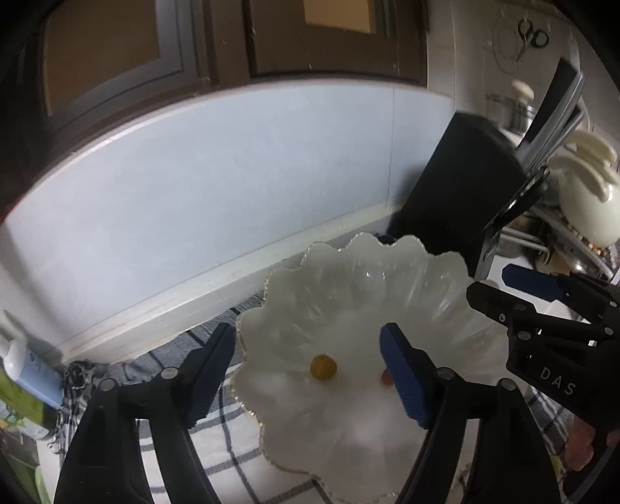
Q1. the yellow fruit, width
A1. 2.7 cm

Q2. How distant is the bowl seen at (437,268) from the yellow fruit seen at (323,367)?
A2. Roughly 18.0 cm.

